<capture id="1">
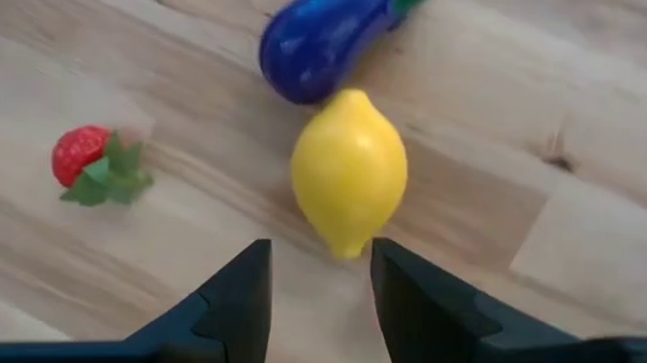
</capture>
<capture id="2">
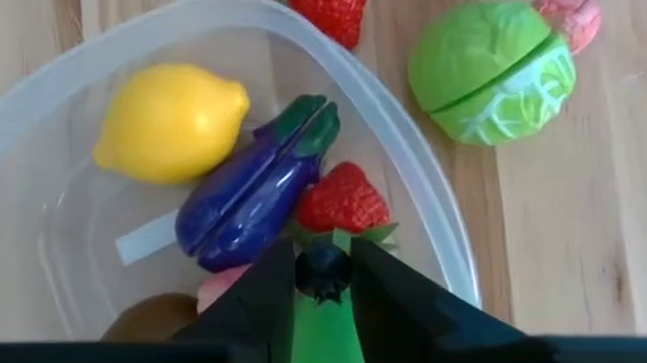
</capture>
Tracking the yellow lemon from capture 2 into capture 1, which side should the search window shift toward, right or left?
Right

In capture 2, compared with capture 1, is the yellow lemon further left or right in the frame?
Left

